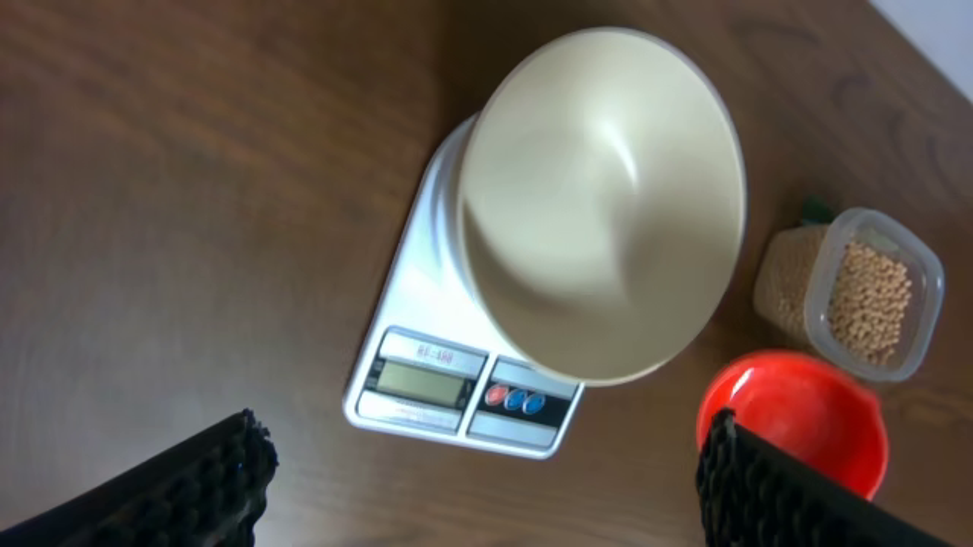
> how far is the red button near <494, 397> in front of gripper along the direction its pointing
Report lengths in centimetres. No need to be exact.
About 18cm.
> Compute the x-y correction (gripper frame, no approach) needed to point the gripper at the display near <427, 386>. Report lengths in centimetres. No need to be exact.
To center the display near <427, 386> on the tool axis, the gripper moves 4cm left and 12cm down.
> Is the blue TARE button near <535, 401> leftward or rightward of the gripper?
The answer is right.
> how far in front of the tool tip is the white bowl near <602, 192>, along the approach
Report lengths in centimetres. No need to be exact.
I'd say 22cm.
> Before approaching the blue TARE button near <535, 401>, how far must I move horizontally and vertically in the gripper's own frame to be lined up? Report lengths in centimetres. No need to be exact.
It's 3cm right and 15cm down in the gripper's frame.
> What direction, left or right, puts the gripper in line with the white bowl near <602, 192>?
It's right for the white bowl near <602, 192>.
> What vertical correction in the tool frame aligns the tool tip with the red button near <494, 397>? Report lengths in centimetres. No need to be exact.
The gripper's vertical error to the red button near <494, 397>, expressed in its own frame, is 14cm down.
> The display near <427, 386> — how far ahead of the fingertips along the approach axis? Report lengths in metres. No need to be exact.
Estimated 0.17m.
